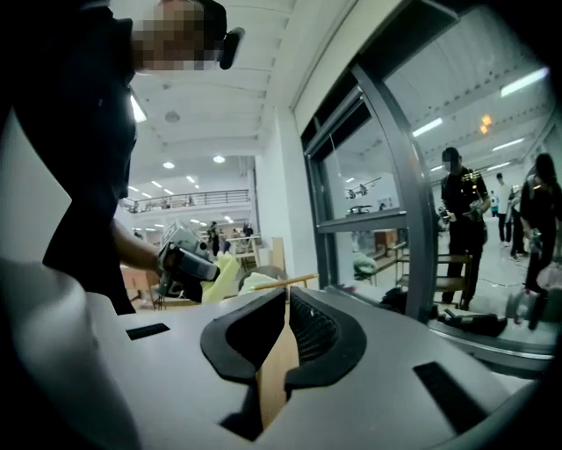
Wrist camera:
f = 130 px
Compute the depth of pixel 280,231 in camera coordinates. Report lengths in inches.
Around 61.4 inches
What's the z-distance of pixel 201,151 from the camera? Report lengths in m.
Around 2.033 meters
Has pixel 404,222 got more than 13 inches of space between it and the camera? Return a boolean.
True
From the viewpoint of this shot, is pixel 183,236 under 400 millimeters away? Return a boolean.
True
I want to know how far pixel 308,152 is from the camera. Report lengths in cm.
Around 126.1 centimeters
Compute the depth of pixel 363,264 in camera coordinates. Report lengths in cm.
Around 155.7 centimeters
